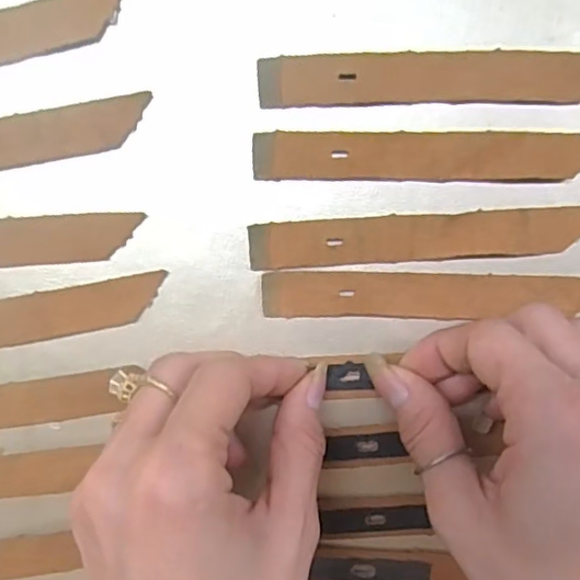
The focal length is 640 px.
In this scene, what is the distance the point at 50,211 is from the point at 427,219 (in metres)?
0.134

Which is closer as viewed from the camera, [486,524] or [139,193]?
[486,524]

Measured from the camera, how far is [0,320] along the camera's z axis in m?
0.231

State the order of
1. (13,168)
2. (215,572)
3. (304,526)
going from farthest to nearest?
(13,168), (304,526), (215,572)

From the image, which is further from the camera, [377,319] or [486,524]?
[377,319]

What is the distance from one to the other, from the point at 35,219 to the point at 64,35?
0.205ft

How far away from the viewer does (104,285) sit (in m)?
0.231

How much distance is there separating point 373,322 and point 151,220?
0.292 feet

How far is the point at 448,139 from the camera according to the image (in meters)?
0.231

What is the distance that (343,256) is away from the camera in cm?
23.3

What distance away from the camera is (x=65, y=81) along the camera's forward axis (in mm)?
225

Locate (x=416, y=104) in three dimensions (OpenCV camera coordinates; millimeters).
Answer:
(45, -65, 230)

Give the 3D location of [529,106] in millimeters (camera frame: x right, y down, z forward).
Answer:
(85, -65, 231)

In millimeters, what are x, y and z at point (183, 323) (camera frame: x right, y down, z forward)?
(-39, 13, 236)

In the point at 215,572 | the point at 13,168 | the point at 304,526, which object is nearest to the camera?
the point at 215,572

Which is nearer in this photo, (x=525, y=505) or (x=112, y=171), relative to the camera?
(x=525, y=505)

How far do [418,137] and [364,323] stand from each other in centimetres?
6.9

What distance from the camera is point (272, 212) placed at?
23.2 cm

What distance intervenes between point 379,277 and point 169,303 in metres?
0.078

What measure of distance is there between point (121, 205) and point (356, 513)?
145 mm

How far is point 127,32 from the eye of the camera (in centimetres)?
22.6

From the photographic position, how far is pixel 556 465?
0.168 m

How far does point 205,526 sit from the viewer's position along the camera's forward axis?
167 millimetres
